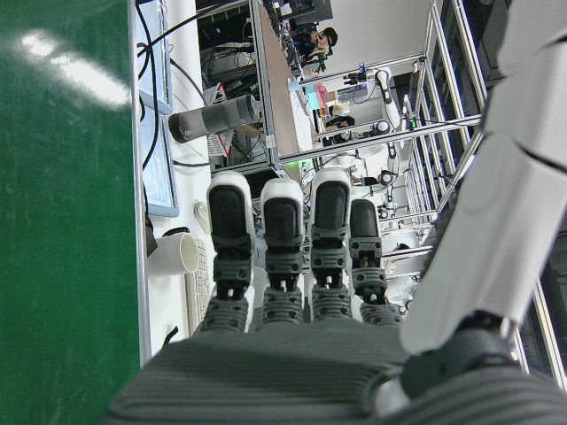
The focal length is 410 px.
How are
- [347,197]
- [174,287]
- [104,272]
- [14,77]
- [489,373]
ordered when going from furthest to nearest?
1. [174,287]
2. [104,272]
3. [14,77]
4. [347,197]
5. [489,373]

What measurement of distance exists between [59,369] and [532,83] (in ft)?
0.854

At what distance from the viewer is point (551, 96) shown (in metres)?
0.094

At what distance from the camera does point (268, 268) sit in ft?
0.643

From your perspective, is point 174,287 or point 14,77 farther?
point 174,287

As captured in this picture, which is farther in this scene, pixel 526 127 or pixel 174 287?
pixel 174 287

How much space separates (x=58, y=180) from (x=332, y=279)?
0.179 meters

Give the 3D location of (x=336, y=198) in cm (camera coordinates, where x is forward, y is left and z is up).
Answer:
(19.0, -2.4, 0.8)

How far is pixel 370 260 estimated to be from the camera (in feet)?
0.697

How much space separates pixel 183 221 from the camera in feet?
3.268

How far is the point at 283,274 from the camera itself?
19.4cm

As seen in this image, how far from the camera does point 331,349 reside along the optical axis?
4.54 inches

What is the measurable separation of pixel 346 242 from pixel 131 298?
171 millimetres

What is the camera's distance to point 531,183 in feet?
0.288

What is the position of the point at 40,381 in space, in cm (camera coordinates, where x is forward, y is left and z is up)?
(22.2, 13.3, -9.0)

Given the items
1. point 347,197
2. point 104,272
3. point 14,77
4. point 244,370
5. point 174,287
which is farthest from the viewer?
point 174,287

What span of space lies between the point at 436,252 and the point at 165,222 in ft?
2.821

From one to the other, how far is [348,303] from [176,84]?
1.027m

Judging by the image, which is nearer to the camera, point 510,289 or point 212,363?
point 510,289

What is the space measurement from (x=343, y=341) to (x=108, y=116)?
0.857ft

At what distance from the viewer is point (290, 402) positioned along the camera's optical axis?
0.100 meters

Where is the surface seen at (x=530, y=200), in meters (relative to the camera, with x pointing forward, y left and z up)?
(0.088, -0.053, 0.003)

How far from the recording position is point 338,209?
192mm
